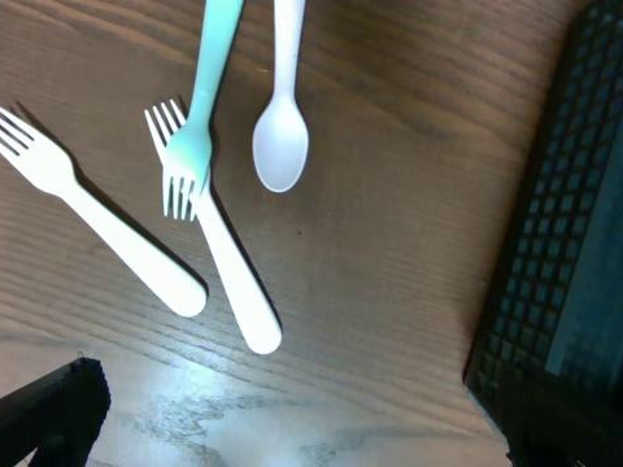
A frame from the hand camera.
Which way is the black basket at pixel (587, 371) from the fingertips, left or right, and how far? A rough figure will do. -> Roughly 0.19 m right for the black basket.
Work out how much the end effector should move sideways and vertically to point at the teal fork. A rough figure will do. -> Correction is 0.06 m left and 0.00 m up.
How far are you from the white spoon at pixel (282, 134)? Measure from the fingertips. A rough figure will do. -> 0.18 m away.
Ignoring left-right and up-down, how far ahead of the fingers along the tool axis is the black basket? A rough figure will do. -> 0.14 m in the pointing direction.
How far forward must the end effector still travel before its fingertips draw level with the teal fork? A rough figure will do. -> It's 0.16 m.
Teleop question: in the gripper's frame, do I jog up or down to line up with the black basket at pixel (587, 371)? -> The gripper should go down.
